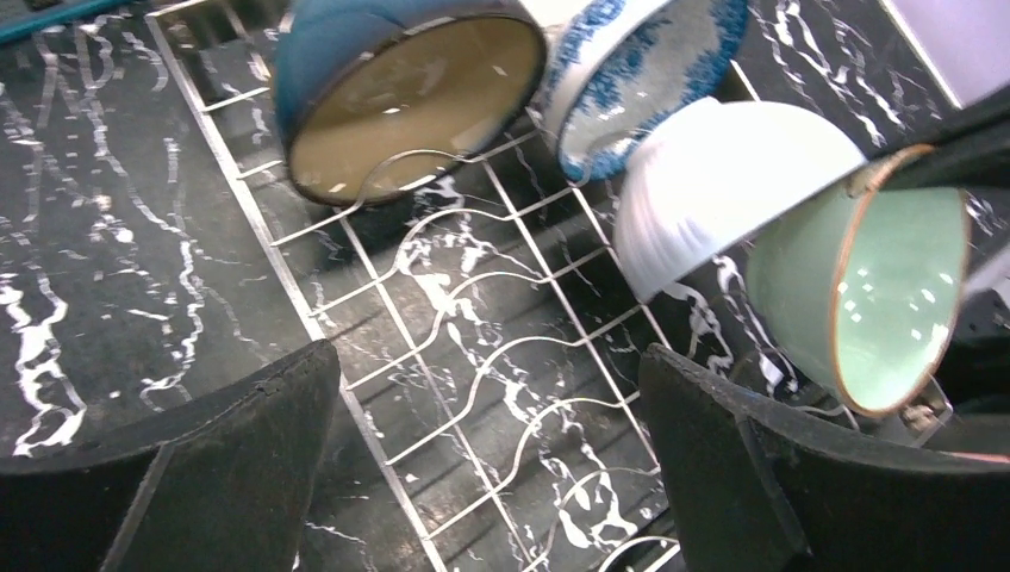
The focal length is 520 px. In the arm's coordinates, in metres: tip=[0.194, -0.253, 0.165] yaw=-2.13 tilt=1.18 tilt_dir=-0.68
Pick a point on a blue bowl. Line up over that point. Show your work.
Blue bowl: pixel (409, 74)
Where the gripper would land: (413, 396)
Error right in the image ≈ -0.022 m
Error up in the image ≈ 0.136 m
Image right, in the arm's axes = (cos(yaw), sin(yaw)) = (cos(-2.13), sin(-2.13)) = (-0.531, -0.848)
Image up, in the arm's axes = (-sin(yaw), cos(yaw)) = (0.848, -0.531)
Move = error right × image right + error up × image up = -0.022 × (-0.531, -0.848) + 0.136 × (0.848, -0.531) = (0.127, -0.054) m
New position = tip + move = (0.194, -0.253) + (0.127, -0.054) = (0.321, -0.307) m
Length of the move = √(0.127² + (-0.054)²) = 0.138 m
Lined up before the move (within 0.02 m)? 0.138 ≥ 0.02, so no
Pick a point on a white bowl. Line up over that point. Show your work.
White bowl: pixel (737, 157)
Where the gripper would land: (413, 396)
Error right in the image ≈ 0.113 m
Error up in the image ≈ 0.091 m
Image right, in the arm's axes = (cos(yaw), sin(yaw)) = (cos(-2.13), sin(-2.13)) = (-0.531, -0.848)
Image up, in the arm's axes = (-sin(yaw), cos(yaw)) = (0.848, -0.531)
Move = error right × image right + error up × image up = 0.113 × (-0.531, -0.848) + 0.091 × (0.848, -0.531) = (0.017, -0.144) m
New position = tip + move = (0.194, -0.253) + (0.017, -0.144) = (0.211, -0.397) m
Length of the move = √(0.017² + (-0.144)²) = 0.145 m
Lined up before the move (within 0.02 m)? 0.145 ≥ 0.02, so no
